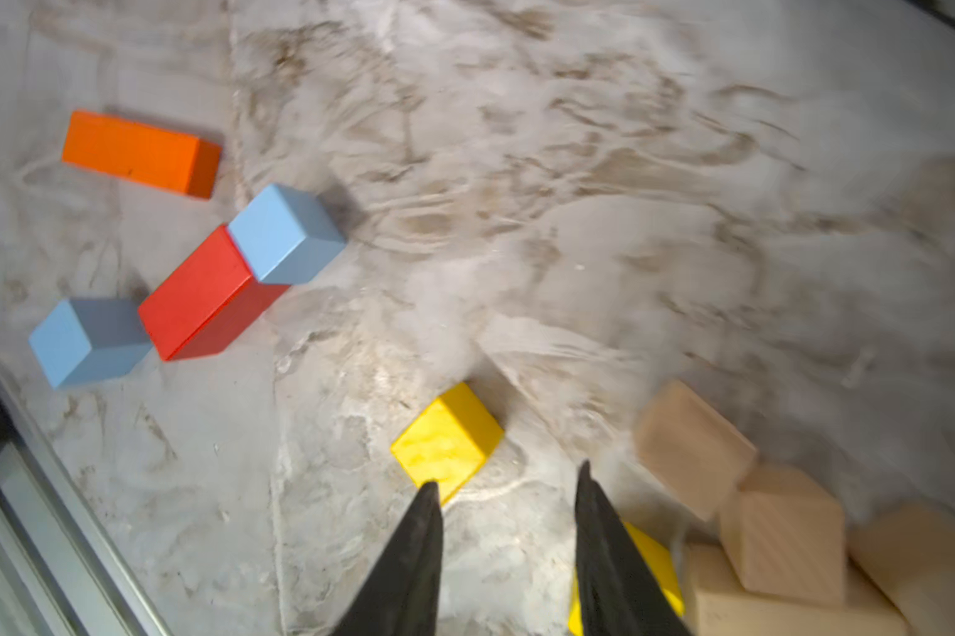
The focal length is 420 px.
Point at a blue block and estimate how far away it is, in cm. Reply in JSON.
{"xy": [90, 342], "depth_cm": 19.9}
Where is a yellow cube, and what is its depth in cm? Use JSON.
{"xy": [441, 450], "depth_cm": 16.0}
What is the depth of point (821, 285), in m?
0.163
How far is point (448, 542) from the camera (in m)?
0.187
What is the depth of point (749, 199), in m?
0.171
